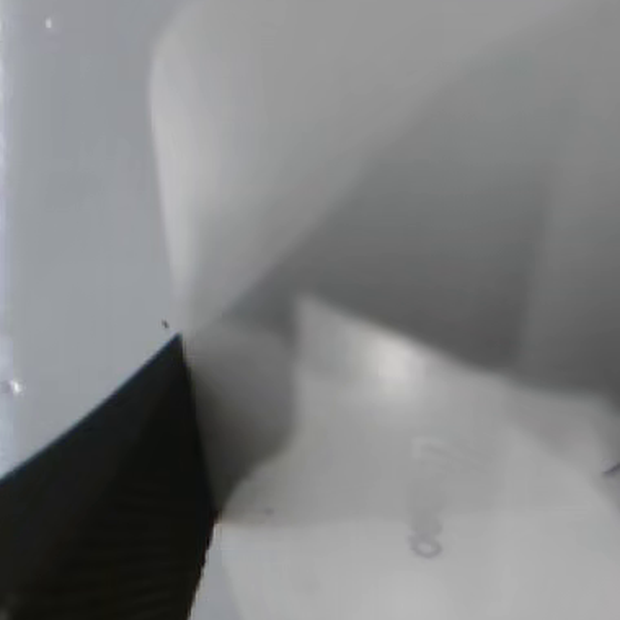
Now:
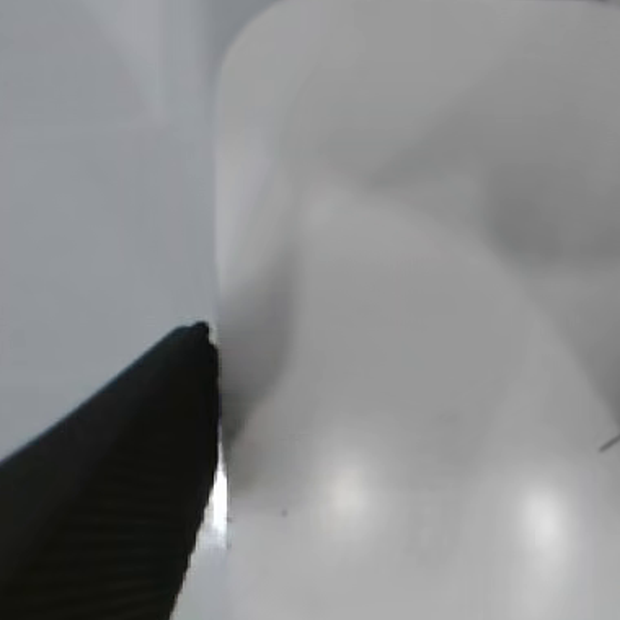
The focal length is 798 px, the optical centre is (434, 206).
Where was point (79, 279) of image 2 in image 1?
[120, 87]
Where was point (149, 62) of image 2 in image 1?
out of view
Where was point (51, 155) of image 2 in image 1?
out of view
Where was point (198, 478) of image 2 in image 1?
on the gripper
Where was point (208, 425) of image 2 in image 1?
on the gripper
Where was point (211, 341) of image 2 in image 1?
on the gripper
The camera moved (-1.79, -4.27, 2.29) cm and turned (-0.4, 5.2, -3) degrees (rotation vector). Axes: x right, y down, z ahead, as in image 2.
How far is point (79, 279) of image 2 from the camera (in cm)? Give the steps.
Match in image 1: (120, 87)
Lens distortion: small
Corrected for the turn = (120, 87) rotated by (0.4, -5.2, 3) degrees = (40, 57)
Shift in y = 57 - 279 = -222 px
Pixels from centre = 57 - 206 = -149 px
Depth = (focal length × move down - pixels from centre × move ahead) / shift = (798 × (-4.27) - (-149) × 2.29) / (-222) = (-3407.46 - (-341.21)) / (-222) = -3066.25 / (-222) = 13.8 cm
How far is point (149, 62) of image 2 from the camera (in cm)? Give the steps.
Match in image 1: out of view, so can't triangulate
Depth ≈ 12.7 cm
